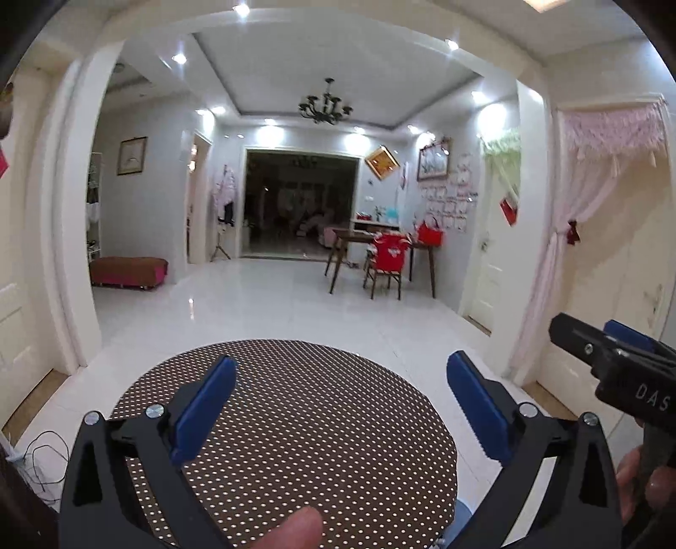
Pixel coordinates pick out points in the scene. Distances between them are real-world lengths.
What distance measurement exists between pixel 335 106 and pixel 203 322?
285.6cm

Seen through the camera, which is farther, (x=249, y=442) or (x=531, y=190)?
(x=531, y=190)

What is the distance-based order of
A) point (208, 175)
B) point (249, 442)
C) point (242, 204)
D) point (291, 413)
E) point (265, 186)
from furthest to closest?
1. point (265, 186)
2. point (242, 204)
3. point (208, 175)
4. point (291, 413)
5. point (249, 442)

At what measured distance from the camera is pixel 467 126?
2736 mm

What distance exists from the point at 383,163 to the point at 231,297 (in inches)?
152.15

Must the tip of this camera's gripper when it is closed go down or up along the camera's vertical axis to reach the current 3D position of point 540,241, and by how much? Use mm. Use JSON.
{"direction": "up", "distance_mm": 320}

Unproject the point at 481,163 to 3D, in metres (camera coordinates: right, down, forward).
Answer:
(1.665, -1.411, 2.541)

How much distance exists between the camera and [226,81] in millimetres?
2476

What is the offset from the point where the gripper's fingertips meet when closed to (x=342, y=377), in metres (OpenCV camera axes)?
(0.002, 0.162, 0.386)

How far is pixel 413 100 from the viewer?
2952 mm

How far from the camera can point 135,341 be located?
1.661m

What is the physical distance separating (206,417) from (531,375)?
225.1 centimetres

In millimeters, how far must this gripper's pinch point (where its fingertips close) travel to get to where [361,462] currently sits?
293

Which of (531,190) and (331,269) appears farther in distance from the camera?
(331,269)

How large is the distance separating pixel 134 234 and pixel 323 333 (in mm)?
3031

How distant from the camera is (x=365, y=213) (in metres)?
5.065

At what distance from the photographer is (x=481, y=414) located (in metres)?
0.081

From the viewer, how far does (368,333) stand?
240.6 centimetres

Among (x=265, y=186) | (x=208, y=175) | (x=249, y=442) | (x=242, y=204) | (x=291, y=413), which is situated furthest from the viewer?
(x=265, y=186)

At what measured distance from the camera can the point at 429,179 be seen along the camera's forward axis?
3.829m

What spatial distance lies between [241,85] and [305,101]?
1.084 metres

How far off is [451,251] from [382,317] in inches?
54.43

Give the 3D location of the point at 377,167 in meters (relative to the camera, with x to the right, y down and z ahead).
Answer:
(0.734, -2.301, 4.851)

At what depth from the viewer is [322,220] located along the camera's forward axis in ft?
19.120

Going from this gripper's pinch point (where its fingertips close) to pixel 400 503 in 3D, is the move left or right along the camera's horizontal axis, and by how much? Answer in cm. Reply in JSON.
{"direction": "right", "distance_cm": 7.7}

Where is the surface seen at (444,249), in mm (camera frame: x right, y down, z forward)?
(1439, -460, 3441)

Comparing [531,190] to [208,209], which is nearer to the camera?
[531,190]
